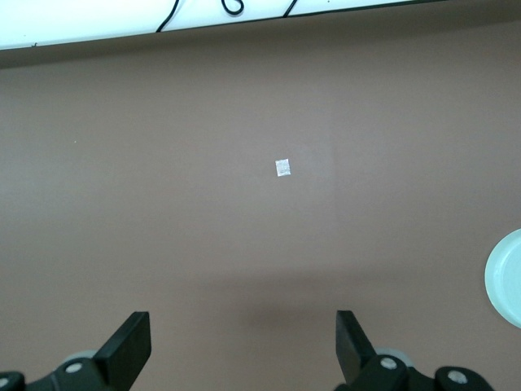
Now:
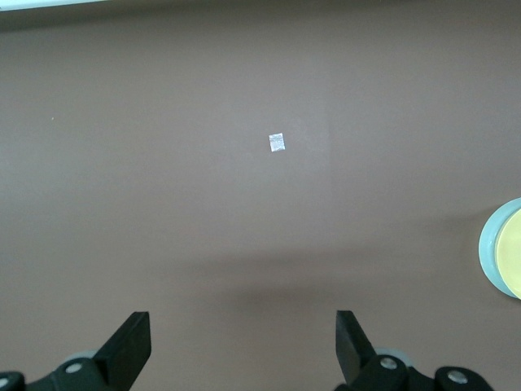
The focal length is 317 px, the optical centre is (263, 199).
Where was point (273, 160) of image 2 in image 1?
[278, 185]
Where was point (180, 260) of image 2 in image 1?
[187, 279]
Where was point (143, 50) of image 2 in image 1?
[160, 80]
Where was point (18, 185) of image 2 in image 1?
[40, 203]
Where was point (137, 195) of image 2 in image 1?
[148, 215]
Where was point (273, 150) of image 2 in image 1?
[279, 175]
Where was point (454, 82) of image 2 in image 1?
[457, 112]
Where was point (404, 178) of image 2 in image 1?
[407, 205]
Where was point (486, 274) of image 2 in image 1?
[492, 302]
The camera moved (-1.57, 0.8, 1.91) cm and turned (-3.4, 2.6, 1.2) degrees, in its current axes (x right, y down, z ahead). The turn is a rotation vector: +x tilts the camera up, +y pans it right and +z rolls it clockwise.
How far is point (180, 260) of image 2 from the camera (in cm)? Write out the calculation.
In image 1: (187, 279)
Lens distortion: small
Without the rotation = (187, 279) rotated by (3.4, -2.6, -1.2) degrees = (174, 262)
Parallax in x = 174 - 180 = -6 px, too small to triangulate
Estimated depth ≈ 57.8 cm
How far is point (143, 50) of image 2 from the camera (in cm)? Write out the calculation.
In image 1: (160, 80)
Lens distortion: small
Without the rotation = (160, 80) rotated by (3.4, -2.6, -1.2) degrees = (138, 58)
Parallax in y = 58 - 50 = 8 px, too small to triangulate
Estimated depth ≈ 56.8 cm
